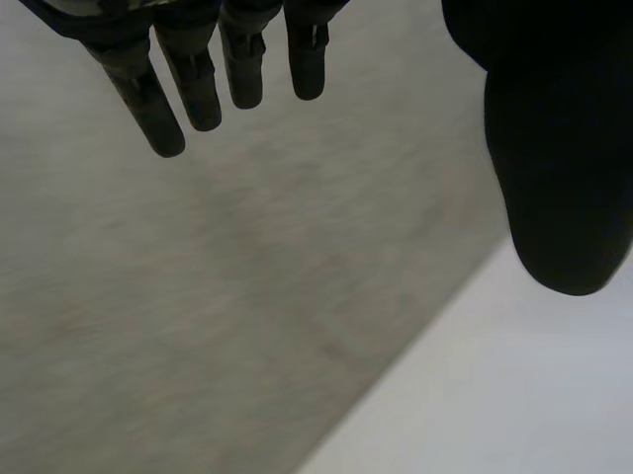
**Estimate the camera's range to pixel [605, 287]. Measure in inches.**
20.5in

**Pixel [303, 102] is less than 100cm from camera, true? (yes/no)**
yes

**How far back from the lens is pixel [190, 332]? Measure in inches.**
23.8in

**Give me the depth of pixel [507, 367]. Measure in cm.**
51.1cm

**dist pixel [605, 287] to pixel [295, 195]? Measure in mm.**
496mm

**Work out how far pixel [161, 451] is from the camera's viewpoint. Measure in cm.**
55.8cm

